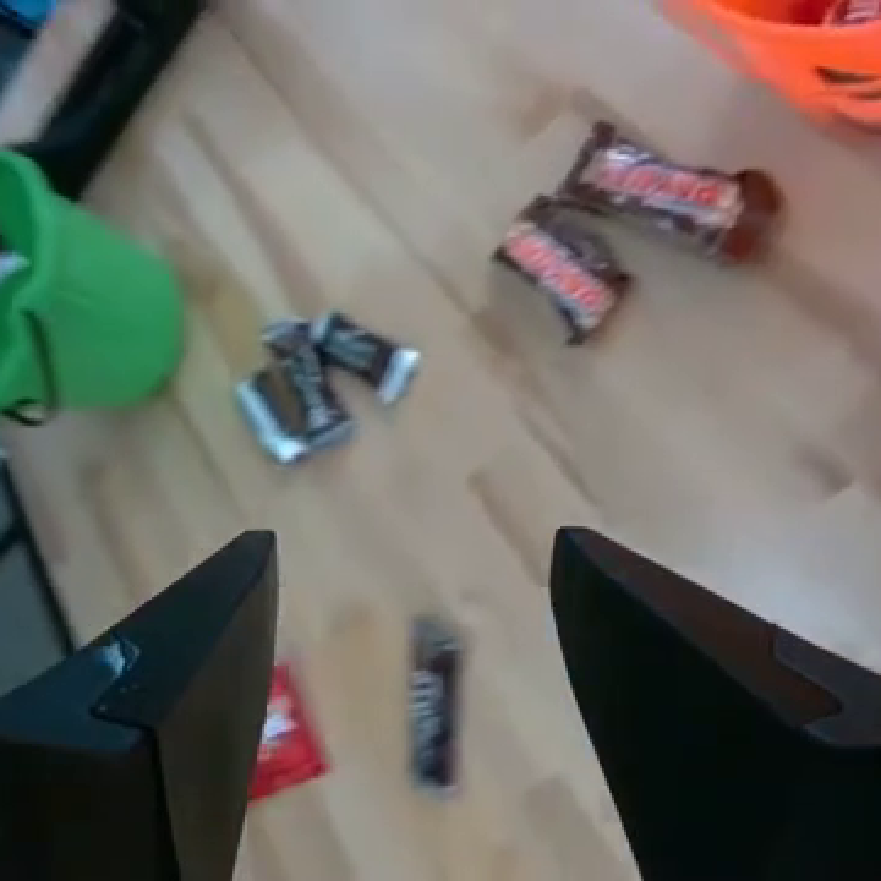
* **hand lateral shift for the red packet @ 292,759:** 0.050 m to the left
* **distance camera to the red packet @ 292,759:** 0.445 m
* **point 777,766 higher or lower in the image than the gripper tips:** Lower
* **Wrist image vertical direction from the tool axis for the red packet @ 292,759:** Down
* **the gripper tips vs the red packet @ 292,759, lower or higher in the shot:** Higher
